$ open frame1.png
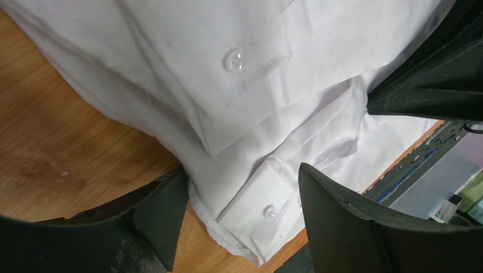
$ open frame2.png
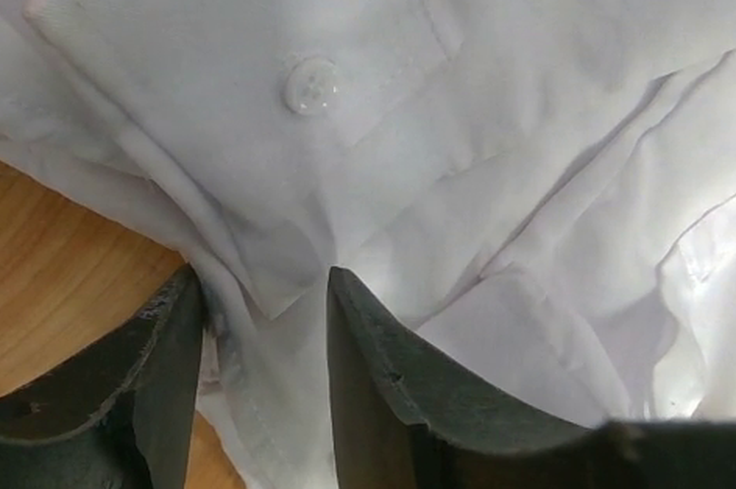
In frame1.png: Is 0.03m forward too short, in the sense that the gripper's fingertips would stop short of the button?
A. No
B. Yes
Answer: A.
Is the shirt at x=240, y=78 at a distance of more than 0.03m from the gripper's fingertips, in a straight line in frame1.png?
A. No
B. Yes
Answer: B.
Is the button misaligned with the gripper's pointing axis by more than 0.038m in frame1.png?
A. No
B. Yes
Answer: B.
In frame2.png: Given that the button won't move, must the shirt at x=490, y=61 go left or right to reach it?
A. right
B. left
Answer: B.
